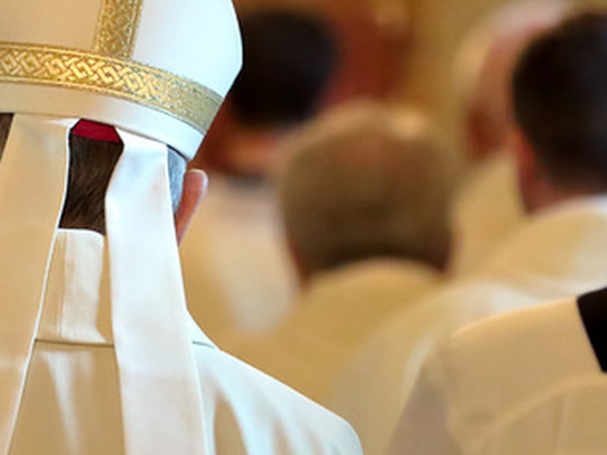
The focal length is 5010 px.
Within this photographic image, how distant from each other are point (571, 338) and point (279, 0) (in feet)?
38.3

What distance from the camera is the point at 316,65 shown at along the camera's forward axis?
1241cm

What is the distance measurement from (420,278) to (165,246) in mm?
4654

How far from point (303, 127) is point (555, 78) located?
4.51m

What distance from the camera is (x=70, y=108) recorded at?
5572mm

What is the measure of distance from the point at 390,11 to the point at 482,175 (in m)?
4.21

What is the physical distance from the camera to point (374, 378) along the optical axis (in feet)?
30.1

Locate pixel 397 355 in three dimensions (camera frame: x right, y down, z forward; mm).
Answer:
(168, 231, 9035)

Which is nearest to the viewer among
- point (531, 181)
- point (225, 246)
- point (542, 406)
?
point (542, 406)

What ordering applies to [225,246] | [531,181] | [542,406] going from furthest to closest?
[225,246] > [531,181] > [542,406]

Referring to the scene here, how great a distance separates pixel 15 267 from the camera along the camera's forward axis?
5387 mm

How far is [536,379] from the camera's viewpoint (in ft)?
17.5

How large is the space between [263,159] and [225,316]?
69 centimetres

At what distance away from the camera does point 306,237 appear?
10.1 metres

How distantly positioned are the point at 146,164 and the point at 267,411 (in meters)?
0.31

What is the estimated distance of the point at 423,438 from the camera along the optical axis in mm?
5430

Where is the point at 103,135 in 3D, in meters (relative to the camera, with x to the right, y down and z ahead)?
(-0.22, -0.10, 5.60)

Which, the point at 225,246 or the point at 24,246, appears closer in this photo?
the point at 24,246

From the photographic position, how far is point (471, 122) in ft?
43.1

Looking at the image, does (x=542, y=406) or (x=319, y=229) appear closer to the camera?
(x=542, y=406)

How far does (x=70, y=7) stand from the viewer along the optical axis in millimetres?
5669

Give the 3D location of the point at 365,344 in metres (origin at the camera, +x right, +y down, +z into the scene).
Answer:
(0.12, 0.22, 9.38)
